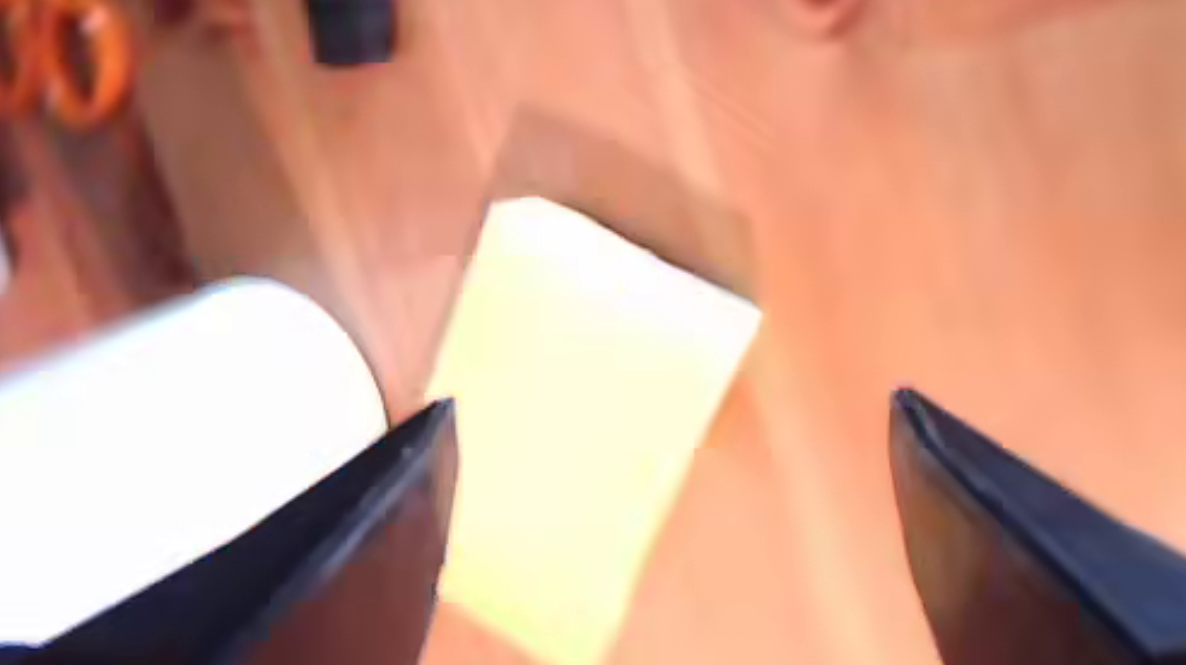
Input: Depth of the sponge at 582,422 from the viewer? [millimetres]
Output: Roughly 210 mm.
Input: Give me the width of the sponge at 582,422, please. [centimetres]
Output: Roughly 5.6 cm.
